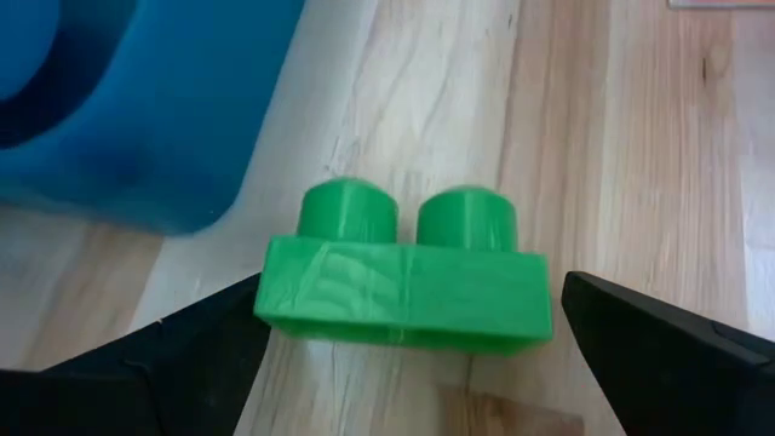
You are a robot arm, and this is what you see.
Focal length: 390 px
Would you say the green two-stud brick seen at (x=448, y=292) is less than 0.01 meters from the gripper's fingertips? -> No.
